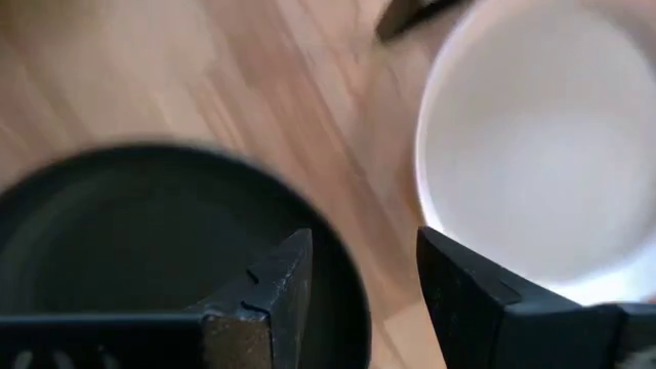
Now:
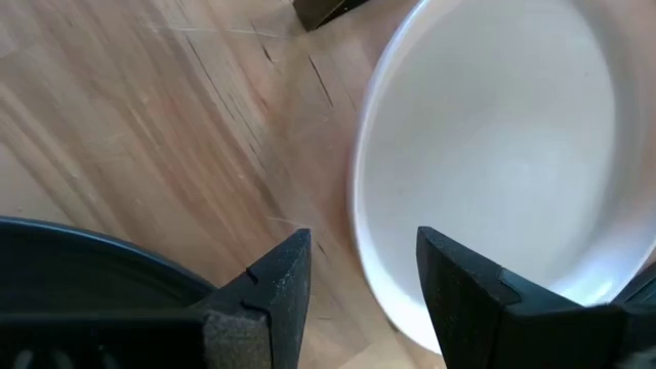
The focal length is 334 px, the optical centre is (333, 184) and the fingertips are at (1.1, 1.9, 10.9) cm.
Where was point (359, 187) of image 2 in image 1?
[420, 163]
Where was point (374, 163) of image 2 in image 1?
[434, 144]
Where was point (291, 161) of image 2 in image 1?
[372, 134]
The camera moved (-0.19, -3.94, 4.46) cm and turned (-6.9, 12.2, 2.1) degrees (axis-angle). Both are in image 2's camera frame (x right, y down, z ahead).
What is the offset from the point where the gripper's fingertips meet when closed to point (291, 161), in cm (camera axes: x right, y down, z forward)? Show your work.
Same point in image 1: (372, 134)
Lens distortion: small
Without the rotation = (372, 134) rotated by (6.9, -12.2, -2.1) degrees = (298, 92)
Disparity in y = 92 − 161 = -69 px
Pixels from centre = 92 − 184 = -92 px
Depth = (focal length × move down − pixels from centre × move ahead) ÷ disparity = (334 × (-3.94) − (-92) × 4.46) ÷ (-69) = (-1315.96 − (-410.32)) ÷ (-69) = -905.64 ÷ (-69) = 13.1 cm
Right of the camera = (x − centre x) × depth ÷ focal length = (291 − 333) × 13.1 ÷ 334 = -1.6 cm
Down from the camera = (y − centre y) × depth ÷ focal length = (161 − 184) × 13.1 ÷ 334 = -0.9 cm
From the fingertips = (right, down, depth) − fingertips = (-1.6, -0.9, 13.1) − (1.1, 1.9, 10.9) = (-2.7, -2.8, 2.2) cm
If I closed now, would that point be between the fingertips? no
